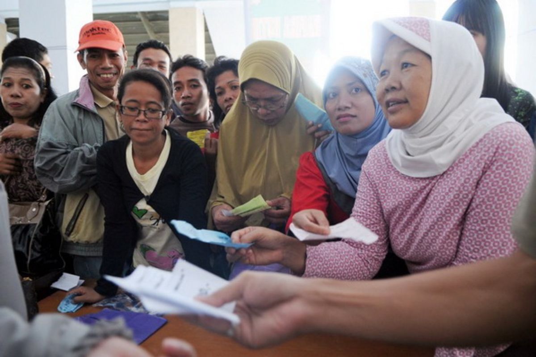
Of the purple folder located at (131, 321) and the orange baseball cap located at (100, 35), which has the smaller depth? Tell me briefly. -> The purple folder, I think.
Give me the range from the camera to the black handbag located at (35, 236). Tell me briefly. -> Close to 1.99 metres.
